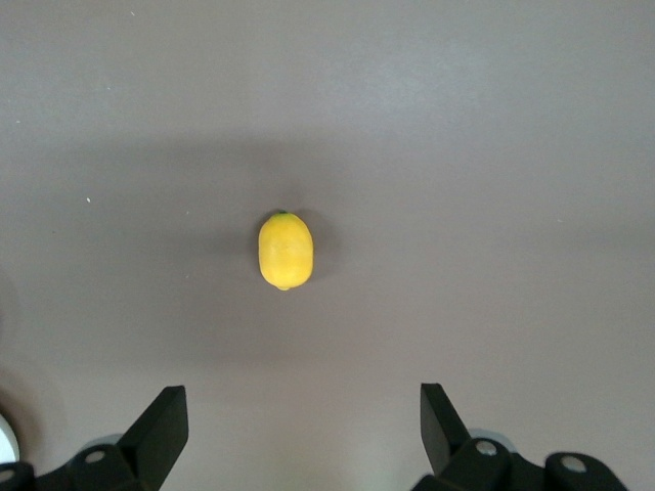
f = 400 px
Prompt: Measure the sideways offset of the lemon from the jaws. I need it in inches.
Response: Left: 1.4 in.

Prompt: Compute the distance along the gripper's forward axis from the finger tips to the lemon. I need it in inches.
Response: Approx. 10.8 in.

